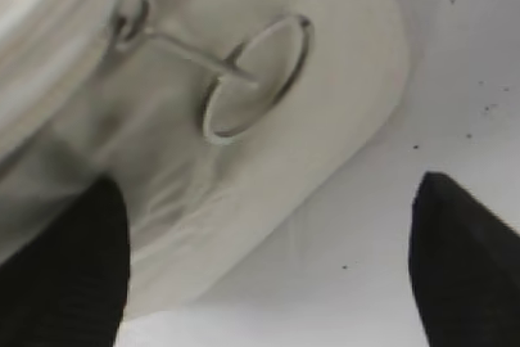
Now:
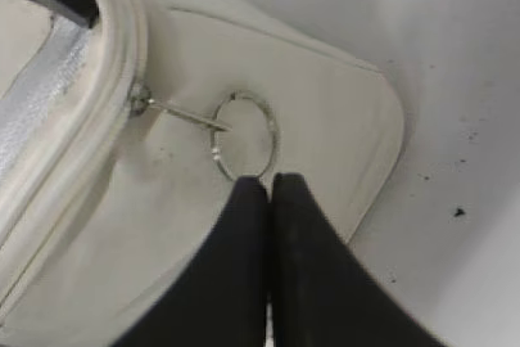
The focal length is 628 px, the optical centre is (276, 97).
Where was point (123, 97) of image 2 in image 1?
[106, 13]
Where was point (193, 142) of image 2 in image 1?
[186, 94]
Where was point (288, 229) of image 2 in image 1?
on the gripper
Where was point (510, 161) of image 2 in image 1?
out of view
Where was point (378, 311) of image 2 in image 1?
on the gripper
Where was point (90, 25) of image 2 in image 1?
out of view
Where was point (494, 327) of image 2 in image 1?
out of view
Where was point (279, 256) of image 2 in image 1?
on the gripper
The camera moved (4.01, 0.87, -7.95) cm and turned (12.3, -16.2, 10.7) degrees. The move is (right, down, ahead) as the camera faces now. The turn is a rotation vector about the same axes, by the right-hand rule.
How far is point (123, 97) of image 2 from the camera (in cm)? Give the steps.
In image 1: (106, 13)
Lens distortion: small
Without the rotation = (106, 13) rotated by (-12.3, 16.2, -10.7) degrees = (288, 165)
Disparity in x = 288 − 123 = 165 px
Pixels from centre = 288 − 276 = 12 px
Depth = (focal length × move right − pixels from centre × move ahead) ÷ disparity = (628 × 4.01 − 12 × (-7.95)) ÷ 165 = (2518.28 − (-95.4)) ÷ 165 = 2613.68 ÷ 165 = 15.8 cm
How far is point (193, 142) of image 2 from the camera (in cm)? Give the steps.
In image 1: (186, 94)
Lens distortion: small
Without the rotation = (186, 94) rotated by (-12.3, 16.2, -10.7) degrees = (378, 231)
Disparity in x = 378 − 193 = 185 px
Pixels from centre = 378 − 276 = 102 px
Depth = (focal length × move right − pixels from centre × move ahead) ÷ disparity = (628 × 4.01 − 102 × (-7.95)) ÷ 185 = (2518.28 − (-810.9)) ÷ 185 = 3329.18 ÷ 185 = 18.0 cm
